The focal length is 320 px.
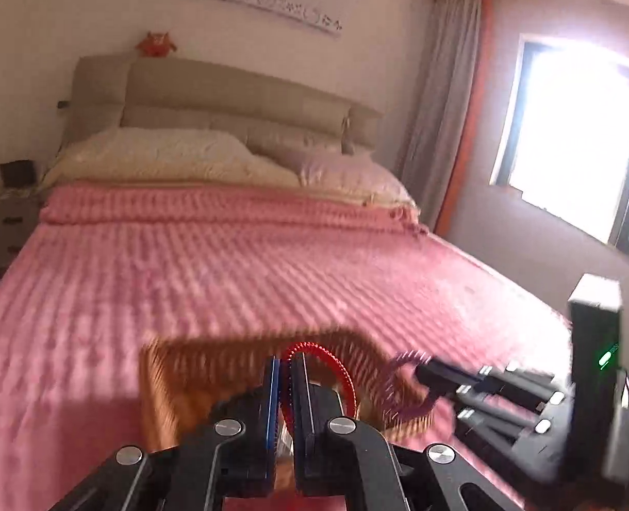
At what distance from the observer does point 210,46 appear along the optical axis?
4.712ft

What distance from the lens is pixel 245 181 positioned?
1.15m

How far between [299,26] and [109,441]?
2.14m

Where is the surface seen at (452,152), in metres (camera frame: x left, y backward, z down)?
(-0.970, -2.001, -0.734)

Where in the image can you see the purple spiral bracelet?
(399, 384)

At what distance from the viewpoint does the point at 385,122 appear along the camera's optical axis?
2221 mm

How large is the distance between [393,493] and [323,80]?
2.16 m

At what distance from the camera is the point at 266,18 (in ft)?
4.92

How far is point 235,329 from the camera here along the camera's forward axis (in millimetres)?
459

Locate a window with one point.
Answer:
(596, 151)

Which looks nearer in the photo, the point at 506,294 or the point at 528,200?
the point at 506,294

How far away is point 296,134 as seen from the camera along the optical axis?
174.7 cm

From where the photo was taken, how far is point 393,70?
6.751 feet

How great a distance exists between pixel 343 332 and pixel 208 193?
806mm

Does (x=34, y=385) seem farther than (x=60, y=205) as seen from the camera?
No

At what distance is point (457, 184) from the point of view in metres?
2.04

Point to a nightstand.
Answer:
(3, 230)

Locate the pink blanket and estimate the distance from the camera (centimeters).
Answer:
(183,281), 54.2 centimeters

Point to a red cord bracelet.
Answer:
(341, 374)

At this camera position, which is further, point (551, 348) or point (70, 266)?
point (551, 348)

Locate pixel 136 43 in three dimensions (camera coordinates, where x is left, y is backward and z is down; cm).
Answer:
(90.5, -122.2, -117.7)
